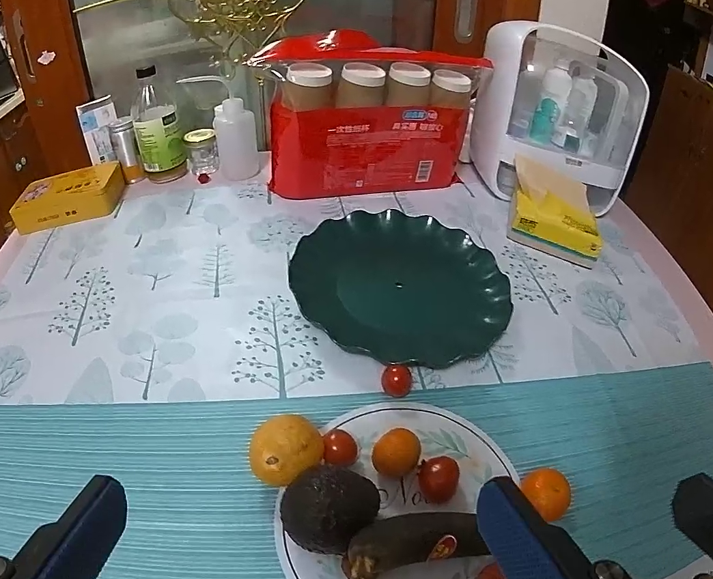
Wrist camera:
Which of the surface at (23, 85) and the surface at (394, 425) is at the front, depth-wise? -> The surface at (394, 425).
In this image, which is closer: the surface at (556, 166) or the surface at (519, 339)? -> The surface at (519, 339).
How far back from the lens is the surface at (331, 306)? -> 16.5 in.
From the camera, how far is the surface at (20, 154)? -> 55.1 in.
